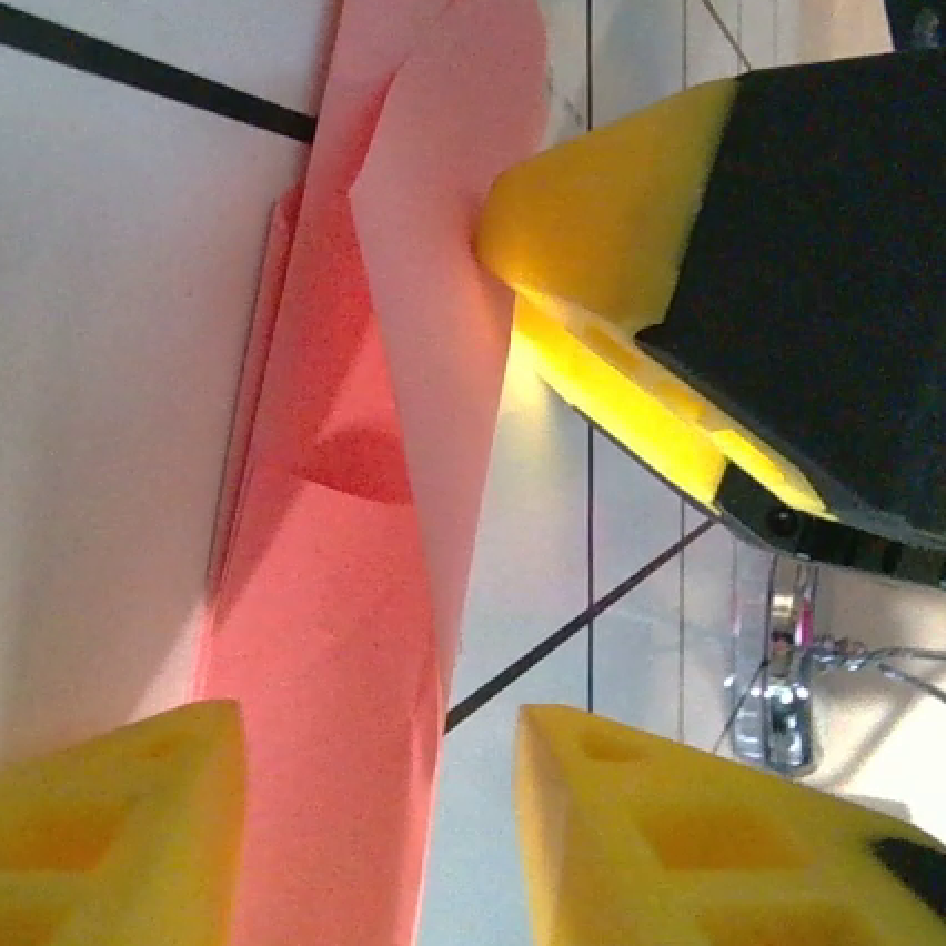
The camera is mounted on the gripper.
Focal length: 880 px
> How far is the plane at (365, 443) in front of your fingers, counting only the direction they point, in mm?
37 millimetres
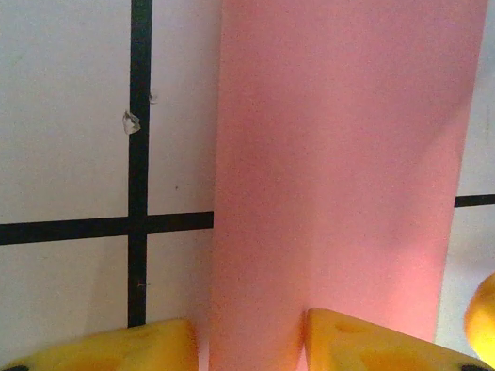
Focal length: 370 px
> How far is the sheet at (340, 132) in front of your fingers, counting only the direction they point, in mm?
13 millimetres
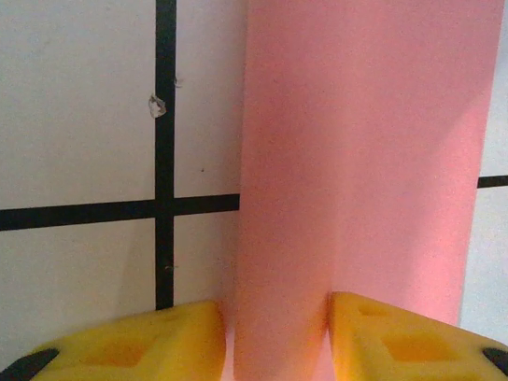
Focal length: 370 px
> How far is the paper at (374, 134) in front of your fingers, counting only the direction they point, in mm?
13 millimetres
